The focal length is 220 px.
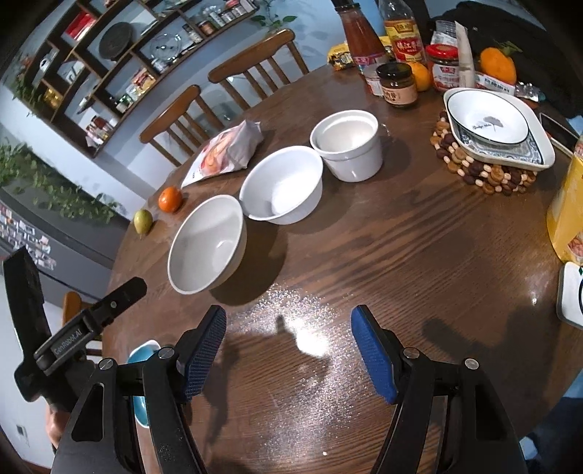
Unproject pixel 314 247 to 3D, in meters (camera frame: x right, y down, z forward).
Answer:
(0.028, -0.003, 0.260)

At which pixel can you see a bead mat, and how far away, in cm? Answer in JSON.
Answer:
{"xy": [473, 164], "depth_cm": 17.4}

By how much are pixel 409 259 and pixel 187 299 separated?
321mm

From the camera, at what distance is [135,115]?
95.9 centimetres

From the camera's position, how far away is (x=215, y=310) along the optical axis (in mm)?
111

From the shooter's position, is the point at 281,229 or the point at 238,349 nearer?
the point at 238,349

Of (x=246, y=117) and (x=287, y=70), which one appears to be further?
(x=287, y=70)

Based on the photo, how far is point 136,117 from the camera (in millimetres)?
971

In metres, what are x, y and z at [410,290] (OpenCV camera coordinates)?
(0.114, 0.038, 0.188)

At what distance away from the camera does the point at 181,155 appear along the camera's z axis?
129.2cm

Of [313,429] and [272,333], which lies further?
[272,333]

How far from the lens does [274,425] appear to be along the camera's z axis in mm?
187

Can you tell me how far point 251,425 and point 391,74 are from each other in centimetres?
50.0

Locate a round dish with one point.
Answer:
(487, 118)

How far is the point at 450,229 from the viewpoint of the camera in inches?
7.42

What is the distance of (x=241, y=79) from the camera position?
3.466ft

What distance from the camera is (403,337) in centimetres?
17.3

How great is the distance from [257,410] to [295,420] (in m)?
0.048

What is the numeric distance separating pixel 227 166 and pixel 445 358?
0.426 m

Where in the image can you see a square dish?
(543, 152)
